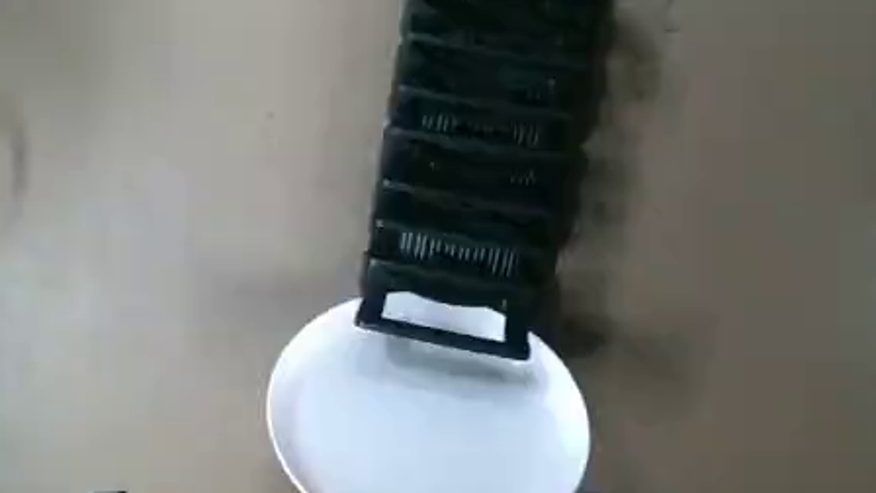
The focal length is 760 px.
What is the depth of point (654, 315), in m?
0.51
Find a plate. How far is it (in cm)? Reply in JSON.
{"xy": [440, 452], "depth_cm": 44.0}
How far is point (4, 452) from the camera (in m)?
0.58
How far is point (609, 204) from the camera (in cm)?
49.6
